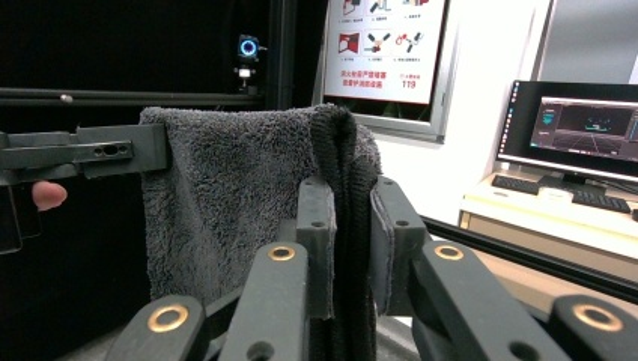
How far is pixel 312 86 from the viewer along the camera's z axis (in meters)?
1.316

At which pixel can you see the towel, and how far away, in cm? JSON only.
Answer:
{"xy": [226, 203], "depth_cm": 16.9}

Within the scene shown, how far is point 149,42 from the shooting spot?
1.019 meters

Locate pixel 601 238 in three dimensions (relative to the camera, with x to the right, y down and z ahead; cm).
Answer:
(84.8, 17.5, 97.3)

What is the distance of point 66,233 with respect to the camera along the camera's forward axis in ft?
3.394

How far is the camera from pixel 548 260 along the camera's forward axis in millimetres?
815

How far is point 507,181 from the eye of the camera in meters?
1.338

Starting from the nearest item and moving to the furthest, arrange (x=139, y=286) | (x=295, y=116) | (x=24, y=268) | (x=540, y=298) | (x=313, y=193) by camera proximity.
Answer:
(x=313, y=193)
(x=295, y=116)
(x=24, y=268)
(x=540, y=298)
(x=139, y=286)

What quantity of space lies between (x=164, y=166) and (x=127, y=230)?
118.3 centimetres

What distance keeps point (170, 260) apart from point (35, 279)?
3.819 feet

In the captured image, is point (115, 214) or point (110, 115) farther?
point (115, 214)

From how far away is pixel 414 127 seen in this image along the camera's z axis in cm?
126.8

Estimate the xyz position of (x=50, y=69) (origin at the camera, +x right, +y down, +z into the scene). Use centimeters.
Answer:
(-70.6, -29.1, 85.5)

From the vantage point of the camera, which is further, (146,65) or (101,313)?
(101,313)

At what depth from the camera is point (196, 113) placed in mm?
173

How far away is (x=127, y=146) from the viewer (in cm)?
16.1

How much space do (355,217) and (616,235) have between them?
1233 mm

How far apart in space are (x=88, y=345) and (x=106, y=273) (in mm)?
381
